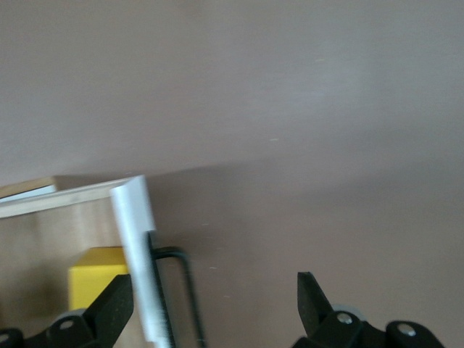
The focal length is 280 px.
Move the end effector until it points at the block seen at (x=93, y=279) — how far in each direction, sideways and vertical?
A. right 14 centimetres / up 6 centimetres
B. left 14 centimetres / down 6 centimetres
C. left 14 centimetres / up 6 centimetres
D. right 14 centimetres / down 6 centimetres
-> B
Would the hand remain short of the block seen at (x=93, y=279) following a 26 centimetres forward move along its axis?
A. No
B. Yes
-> A
